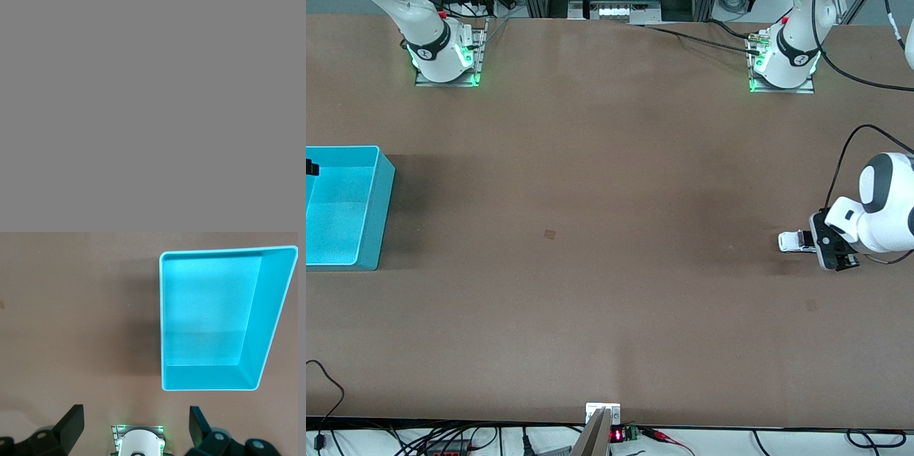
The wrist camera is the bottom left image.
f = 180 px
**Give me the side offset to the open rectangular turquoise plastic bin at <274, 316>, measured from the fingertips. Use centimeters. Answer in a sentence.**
Seen from the wrist camera, the open rectangular turquoise plastic bin at <274, 316> is offset from the fingertips by 26.9 cm right.

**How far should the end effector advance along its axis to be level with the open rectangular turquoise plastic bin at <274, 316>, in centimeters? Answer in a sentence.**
The fingertips would draw level with the open rectangular turquoise plastic bin at <274, 316> after a forward move of 21.4 cm.

